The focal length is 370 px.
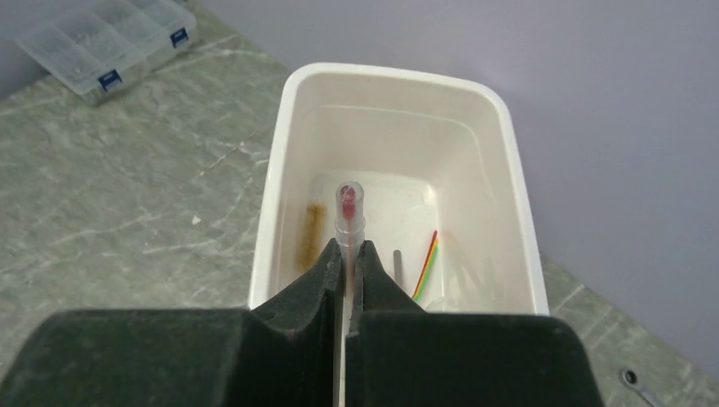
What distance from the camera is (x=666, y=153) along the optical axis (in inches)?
12.82

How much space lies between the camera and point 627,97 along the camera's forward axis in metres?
0.313

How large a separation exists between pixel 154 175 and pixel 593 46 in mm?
512

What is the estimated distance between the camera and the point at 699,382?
47.0 centimetres

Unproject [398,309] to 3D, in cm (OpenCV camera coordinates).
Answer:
(0.7, 2.3, 8.0)

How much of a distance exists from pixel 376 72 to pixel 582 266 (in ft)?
1.225

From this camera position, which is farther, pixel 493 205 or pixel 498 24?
pixel 493 205

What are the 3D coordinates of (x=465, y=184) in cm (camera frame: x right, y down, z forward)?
(12.2, -2.1, 45.2)

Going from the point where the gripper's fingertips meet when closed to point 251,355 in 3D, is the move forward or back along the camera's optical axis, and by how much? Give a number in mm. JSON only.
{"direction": "back", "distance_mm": 114}

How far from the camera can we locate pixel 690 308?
0.426 metres

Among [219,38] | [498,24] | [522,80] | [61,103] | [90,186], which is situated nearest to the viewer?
[498,24]

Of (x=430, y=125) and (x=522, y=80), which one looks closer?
(x=522, y=80)

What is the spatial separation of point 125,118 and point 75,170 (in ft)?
0.317

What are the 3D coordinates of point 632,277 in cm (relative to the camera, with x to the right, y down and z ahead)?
(32.9, 9.4, 44.9)

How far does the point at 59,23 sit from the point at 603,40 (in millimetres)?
679

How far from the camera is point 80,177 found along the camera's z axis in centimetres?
46.9

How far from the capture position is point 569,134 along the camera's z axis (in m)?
0.373

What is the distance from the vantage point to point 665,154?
1.071 ft

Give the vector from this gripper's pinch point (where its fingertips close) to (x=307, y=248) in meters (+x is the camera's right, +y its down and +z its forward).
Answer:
(-0.067, 0.039, 0.305)

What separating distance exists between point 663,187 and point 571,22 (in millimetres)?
184

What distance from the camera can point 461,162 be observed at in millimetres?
452

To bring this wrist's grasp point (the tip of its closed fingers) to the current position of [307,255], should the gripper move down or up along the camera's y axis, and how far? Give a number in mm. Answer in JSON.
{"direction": "down", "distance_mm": 47}

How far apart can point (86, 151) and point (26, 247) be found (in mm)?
137

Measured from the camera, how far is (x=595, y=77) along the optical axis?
320mm

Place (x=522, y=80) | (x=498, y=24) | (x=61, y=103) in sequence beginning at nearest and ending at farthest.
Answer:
(x=498, y=24)
(x=522, y=80)
(x=61, y=103)

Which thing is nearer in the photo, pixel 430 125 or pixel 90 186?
pixel 430 125

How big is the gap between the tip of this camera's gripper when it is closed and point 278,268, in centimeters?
16.8
